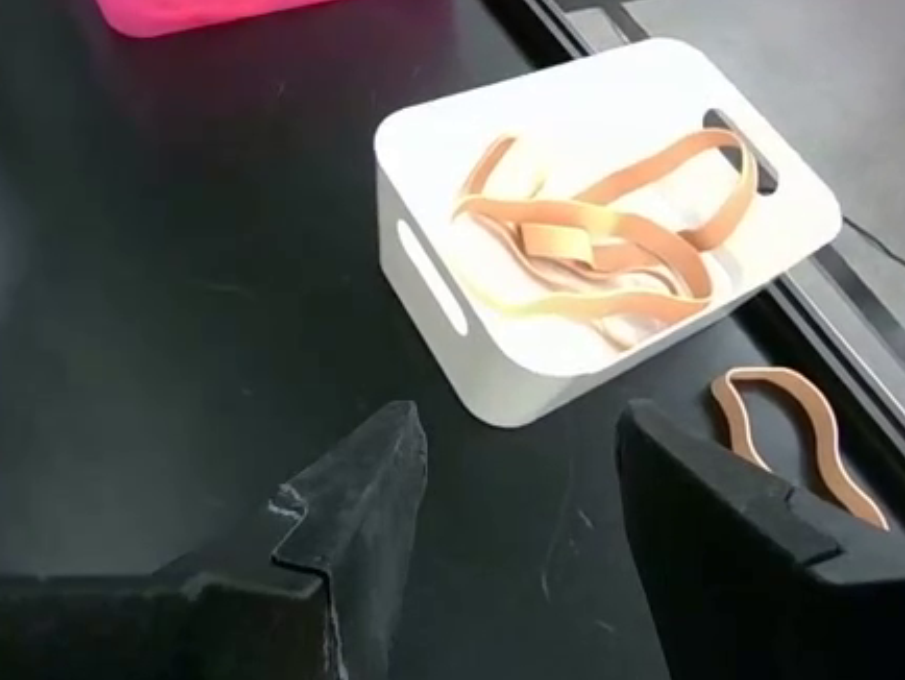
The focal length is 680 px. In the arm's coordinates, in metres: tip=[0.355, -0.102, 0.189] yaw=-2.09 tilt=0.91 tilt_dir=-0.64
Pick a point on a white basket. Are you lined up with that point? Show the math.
White basket: at (605, 209)
Spot straight below the gripper: (413, 613)
Error right in the image ≈ 0.089 m
Error up in the image ≈ 0.193 m
Image right, in the arm's axes = (cos(yaw), sin(yaw)) = (cos(-2.09), sin(-2.09)) = (-0.496, -0.868)
Image up, in the arm's axes = (-sin(yaw), cos(yaw)) = (0.868, -0.496)
Move = error right × image right + error up × image up = 0.089 × (-0.496, -0.868) + 0.193 × (0.868, -0.496) = (0.123, -0.173) m
Goal = tip + move = (0.355, -0.102) + (0.123, -0.173) = (0.478, -0.275) m
Length of the move = √(0.123² + (-0.173)²) = 0.212 m
Lined up (within 0.02 m)? 0.212 ≥ 0.02, so no
